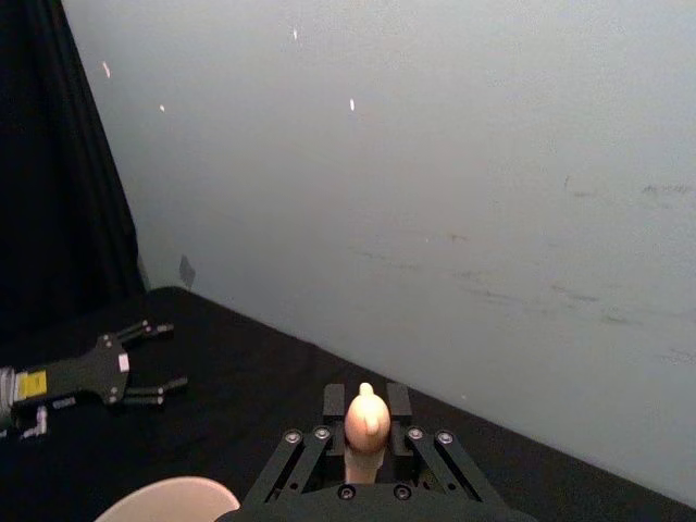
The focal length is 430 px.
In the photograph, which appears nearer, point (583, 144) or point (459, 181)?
point (583, 144)

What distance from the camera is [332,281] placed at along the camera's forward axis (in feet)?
2.040

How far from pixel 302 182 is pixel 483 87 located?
0.277 m

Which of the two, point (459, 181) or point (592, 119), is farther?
point (459, 181)

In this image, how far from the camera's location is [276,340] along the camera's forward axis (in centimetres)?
70.5

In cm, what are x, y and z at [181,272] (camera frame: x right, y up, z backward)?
(-35.6, -2.4, -92.8)

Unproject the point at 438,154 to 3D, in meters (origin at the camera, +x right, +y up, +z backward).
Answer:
(0.098, 0.111, -0.446)

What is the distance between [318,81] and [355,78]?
0.057m

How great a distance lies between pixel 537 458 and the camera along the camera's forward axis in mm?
451

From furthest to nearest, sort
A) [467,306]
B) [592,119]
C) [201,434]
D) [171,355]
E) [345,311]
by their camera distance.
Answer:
[171,355], [345,311], [201,434], [467,306], [592,119]

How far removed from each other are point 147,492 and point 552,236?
0.427 m

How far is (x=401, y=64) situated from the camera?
0.438 m

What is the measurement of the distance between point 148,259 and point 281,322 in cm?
46.6

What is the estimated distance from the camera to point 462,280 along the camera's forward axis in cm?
47.8

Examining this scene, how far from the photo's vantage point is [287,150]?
590mm

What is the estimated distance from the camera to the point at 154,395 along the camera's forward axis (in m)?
0.420

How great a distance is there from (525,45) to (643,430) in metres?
0.371

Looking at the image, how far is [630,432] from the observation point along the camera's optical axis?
1.355 ft

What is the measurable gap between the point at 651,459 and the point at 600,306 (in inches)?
6.38

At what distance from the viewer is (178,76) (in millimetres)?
693

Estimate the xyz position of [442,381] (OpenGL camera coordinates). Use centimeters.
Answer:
(12.4, -15.4, -54.8)

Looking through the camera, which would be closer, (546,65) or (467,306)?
(546,65)

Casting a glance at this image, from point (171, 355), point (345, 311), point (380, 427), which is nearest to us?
point (380, 427)
